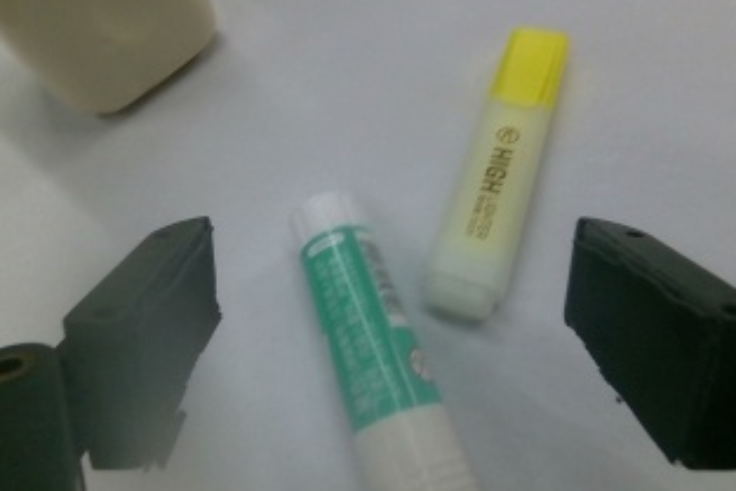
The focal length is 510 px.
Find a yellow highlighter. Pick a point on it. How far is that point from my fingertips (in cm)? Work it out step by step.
Where the fingertips would meet: pixel (387, 252), depth ≈ 11.2 cm
Yellow highlighter: pixel (502, 172), depth ≈ 16.8 cm
Ahead = object depth − fingertip depth = 16.8 − 11.2 = 5.6 cm
Right of the fingertips ≈ 4.2 cm
Down from the fingertips ≈ -2.2 cm
Total distance = √(ahead² + right² + down²) = √(5.6² + 4.2² + (-2.2)²) = 7.3 cm
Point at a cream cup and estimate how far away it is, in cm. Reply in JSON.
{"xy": [78, 8], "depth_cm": 18.6}
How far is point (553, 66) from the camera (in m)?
0.189
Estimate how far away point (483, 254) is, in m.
0.154
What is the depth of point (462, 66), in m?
0.213
